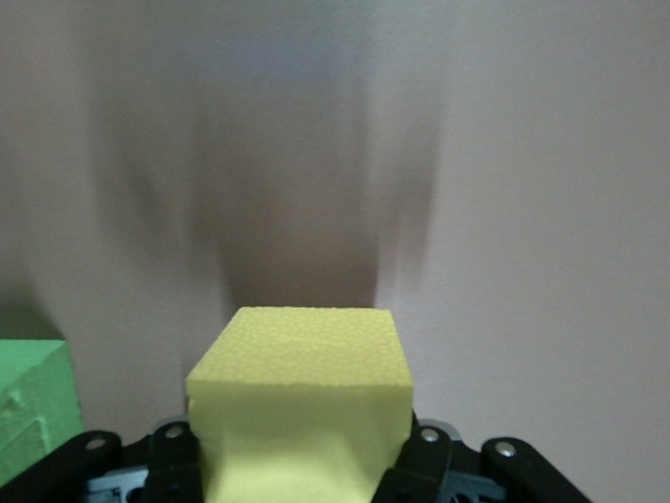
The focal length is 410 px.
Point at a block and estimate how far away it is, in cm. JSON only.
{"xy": [300, 390], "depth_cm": 10.3}
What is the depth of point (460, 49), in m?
0.162
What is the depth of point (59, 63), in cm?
15.9
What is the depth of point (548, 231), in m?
0.183
